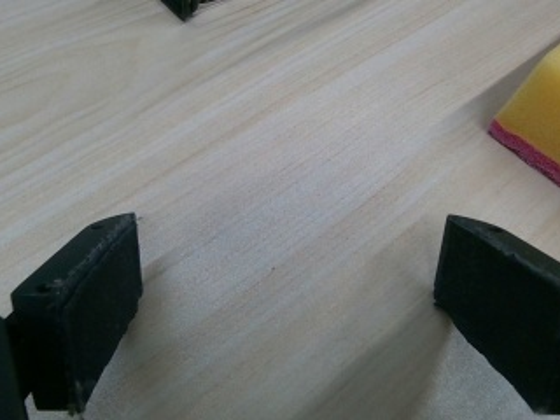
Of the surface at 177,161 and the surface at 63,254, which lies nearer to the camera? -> The surface at 63,254.
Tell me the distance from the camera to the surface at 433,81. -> 0.146 meters.
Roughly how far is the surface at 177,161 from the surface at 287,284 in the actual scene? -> 0.054 meters.
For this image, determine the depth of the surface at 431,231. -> 0.116 meters.
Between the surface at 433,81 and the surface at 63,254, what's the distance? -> 0.137 meters.
